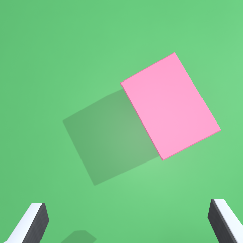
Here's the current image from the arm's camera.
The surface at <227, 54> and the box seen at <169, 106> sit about 9.1 centimetres from each other.
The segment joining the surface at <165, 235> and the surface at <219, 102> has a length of 13.6 centimetres.
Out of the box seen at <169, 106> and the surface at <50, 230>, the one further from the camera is the surface at <50, 230>.
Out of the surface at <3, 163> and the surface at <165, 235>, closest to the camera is the surface at <165, 235>.
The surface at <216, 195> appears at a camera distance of 17.7 centimetres.
